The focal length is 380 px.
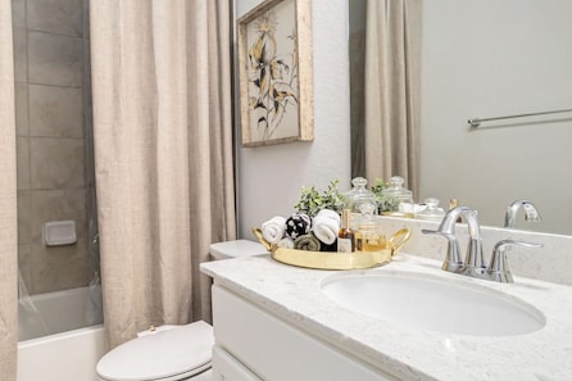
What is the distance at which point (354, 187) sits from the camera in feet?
4.32

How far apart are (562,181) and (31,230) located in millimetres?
2266

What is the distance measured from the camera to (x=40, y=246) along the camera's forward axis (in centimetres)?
198

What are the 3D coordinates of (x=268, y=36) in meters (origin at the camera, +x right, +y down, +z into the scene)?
(-0.08, -0.66, 1.60)

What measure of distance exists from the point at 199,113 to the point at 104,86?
0.41 m

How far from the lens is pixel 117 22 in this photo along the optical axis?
4.77 ft

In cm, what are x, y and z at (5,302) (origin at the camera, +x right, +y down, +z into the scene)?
(-98, 39, 123)

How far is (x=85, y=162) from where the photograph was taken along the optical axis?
208 cm

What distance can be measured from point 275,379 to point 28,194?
1.83m

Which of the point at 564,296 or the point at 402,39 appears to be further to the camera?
the point at 402,39

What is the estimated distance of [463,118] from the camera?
1045 mm

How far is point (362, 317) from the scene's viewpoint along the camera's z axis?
2.20ft

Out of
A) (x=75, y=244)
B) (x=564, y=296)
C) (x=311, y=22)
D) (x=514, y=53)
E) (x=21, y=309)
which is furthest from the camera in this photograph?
(x=75, y=244)

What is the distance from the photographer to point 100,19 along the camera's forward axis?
1415mm

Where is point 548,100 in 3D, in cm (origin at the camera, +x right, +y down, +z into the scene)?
(57, -20, 89)

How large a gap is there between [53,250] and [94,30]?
4.20 ft

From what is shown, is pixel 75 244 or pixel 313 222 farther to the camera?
pixel 75 244

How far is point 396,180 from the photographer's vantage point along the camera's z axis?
1.22 m

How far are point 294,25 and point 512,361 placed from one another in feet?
4.24

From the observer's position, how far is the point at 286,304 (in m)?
0.72

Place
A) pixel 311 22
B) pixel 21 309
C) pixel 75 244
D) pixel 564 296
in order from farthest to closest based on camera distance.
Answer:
pixel 75 244 > pixel 21 309 > pixel 311 22 > pixel 564 296

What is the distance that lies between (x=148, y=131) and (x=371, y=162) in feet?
3.10

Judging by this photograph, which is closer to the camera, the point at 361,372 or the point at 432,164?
the point at 361,372
